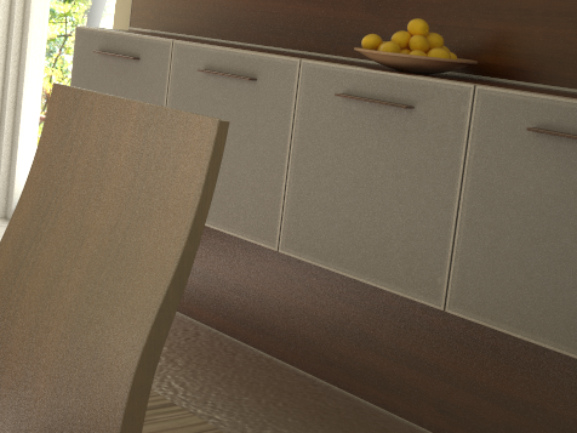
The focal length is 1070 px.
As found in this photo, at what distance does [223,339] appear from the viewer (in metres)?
3.86

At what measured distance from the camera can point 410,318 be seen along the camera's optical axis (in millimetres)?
3274

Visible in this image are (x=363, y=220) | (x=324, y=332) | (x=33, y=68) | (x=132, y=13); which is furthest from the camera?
(x=33, y=68)

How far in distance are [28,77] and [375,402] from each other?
2682mm

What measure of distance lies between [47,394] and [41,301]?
4.7 inches

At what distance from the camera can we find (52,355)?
4.40ft

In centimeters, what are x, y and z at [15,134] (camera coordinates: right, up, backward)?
(-136, 41, -526)

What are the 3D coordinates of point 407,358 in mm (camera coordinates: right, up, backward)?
(352, -418, -3287)

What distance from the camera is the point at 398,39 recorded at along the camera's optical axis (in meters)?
2.92

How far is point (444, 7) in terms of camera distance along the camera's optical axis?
3.13m

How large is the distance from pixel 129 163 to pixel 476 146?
4.79 ft

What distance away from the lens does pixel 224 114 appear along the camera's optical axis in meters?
3.33

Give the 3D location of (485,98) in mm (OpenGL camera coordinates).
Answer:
(473, 285, -2623)

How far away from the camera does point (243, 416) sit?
3.15 metres

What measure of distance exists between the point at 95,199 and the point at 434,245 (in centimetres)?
151

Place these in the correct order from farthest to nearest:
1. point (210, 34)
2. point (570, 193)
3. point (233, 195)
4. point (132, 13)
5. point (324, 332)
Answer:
point (132, 13) → point (210, 34) → point (324, 332) → point (233, 195) → point (570, 193)

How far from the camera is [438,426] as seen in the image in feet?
10.5

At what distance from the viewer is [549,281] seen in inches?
99.2

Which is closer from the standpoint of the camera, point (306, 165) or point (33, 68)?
point (306, 165)

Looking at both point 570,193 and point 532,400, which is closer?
point 570,193

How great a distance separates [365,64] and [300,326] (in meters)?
0.95

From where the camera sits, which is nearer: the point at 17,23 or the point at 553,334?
the point at 553,334

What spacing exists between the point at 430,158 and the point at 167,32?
5.49 ft
